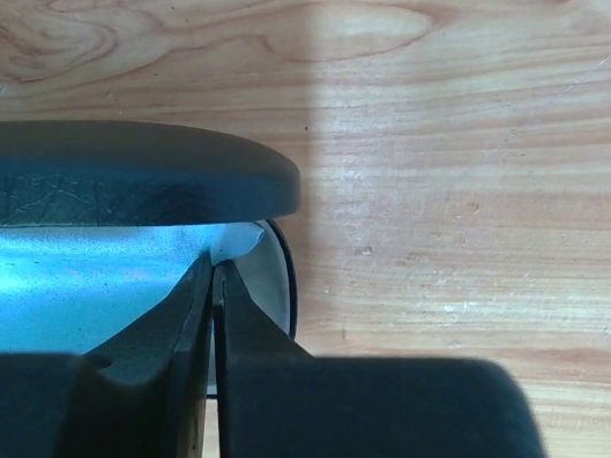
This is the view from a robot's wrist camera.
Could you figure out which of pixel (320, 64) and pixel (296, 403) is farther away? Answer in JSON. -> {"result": "pixel (320, 64)"}
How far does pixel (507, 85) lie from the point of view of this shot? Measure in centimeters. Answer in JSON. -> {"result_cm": 14.0}
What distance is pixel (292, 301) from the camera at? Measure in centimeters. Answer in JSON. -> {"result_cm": 16.2}
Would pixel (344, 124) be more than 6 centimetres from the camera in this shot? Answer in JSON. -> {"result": true}
